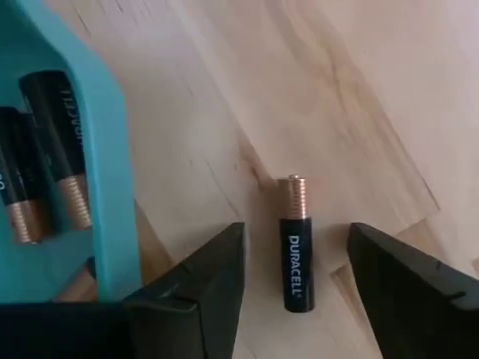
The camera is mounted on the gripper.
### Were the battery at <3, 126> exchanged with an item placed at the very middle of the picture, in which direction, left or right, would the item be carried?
Left.

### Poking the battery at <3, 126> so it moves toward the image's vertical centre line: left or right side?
Left.

